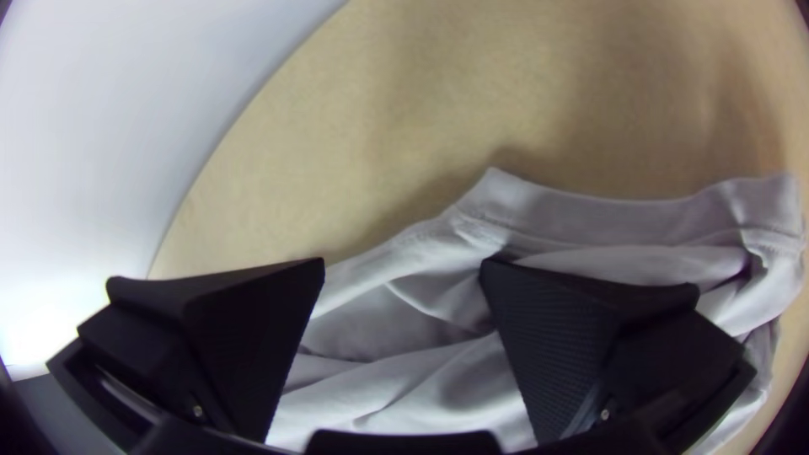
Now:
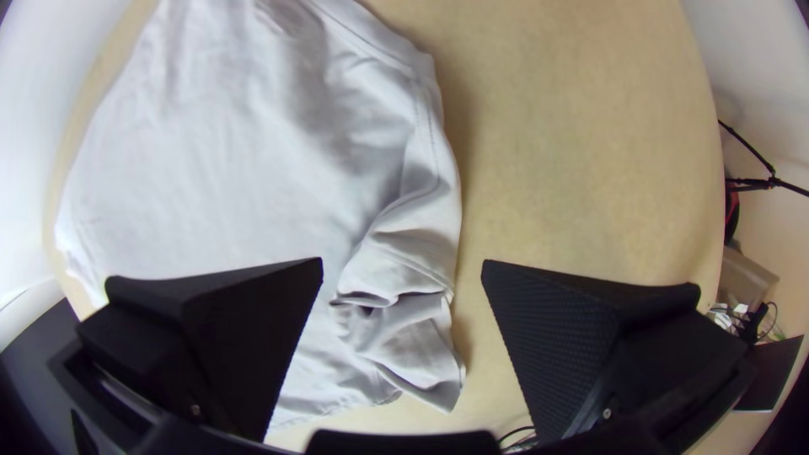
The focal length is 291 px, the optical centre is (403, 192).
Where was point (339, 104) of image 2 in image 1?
hidden
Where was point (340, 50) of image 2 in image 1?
hidden
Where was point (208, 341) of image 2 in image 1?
on the gripper
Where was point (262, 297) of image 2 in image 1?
on the gripper
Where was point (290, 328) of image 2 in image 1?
on the gripper
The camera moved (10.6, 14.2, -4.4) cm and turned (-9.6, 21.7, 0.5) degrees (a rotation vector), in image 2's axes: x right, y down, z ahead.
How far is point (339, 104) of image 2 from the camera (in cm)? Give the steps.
Match in image 1: hidden, so can't triangulate
Estimated depth ~ 18.5 cm
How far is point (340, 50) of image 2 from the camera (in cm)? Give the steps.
Match in image 1: hidden, so can't triangulate
Estimated depth ~ 17.6 cm
